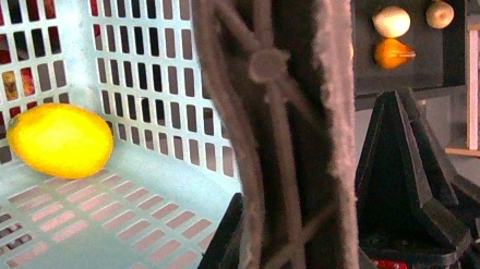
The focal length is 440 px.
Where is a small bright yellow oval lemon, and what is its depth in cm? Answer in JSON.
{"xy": [62, 141], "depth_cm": 32.1}
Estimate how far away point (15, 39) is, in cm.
31.9
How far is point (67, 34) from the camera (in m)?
0.343
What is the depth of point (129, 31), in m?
0.325
